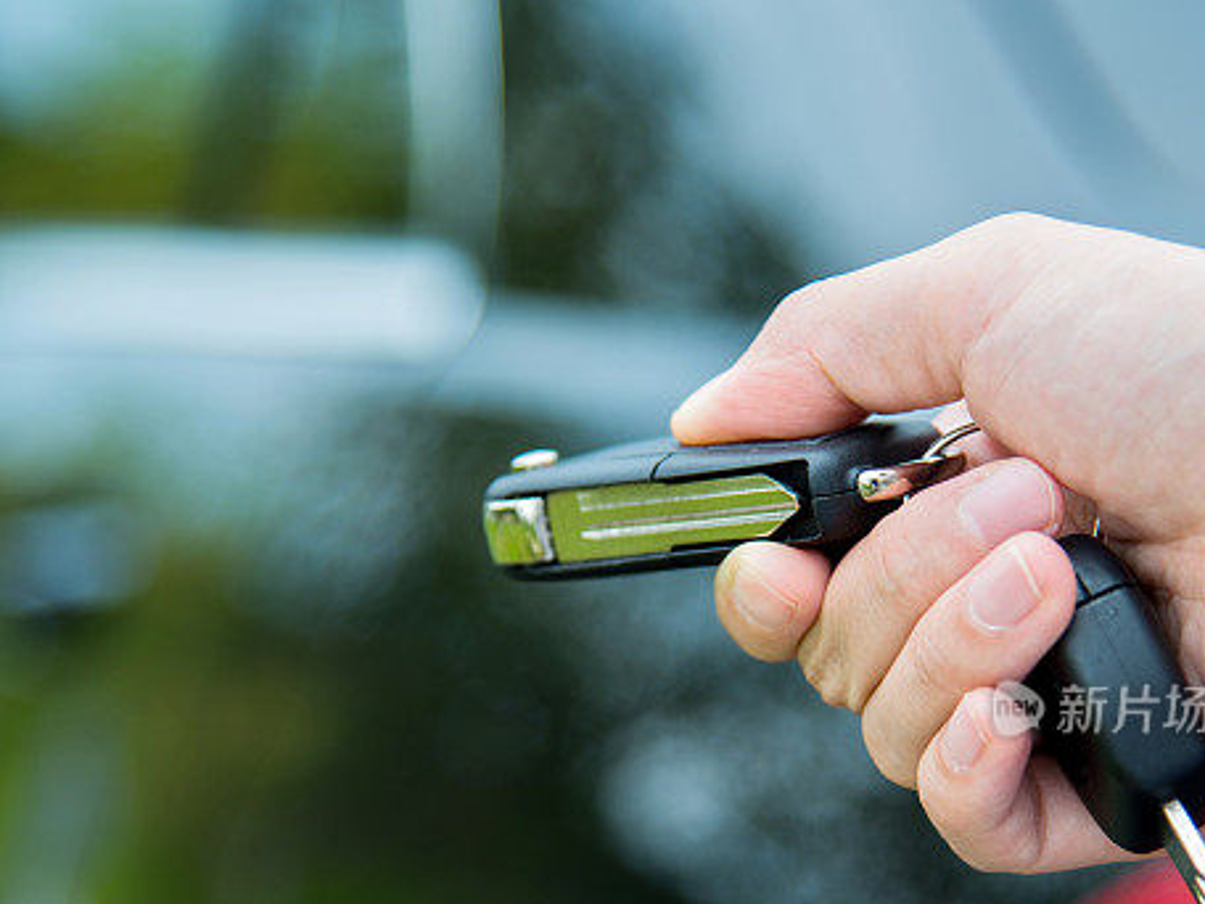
Length of the green key fob @ (706,500) (longest side)? The overall length of the green key fob @ (706,500) works out to 7.2 cm.
Estimate the camera's range to the green key fob @ (706,500). The camera's distance to the green key fob @ (706,500) comes out to 46.3 cm.
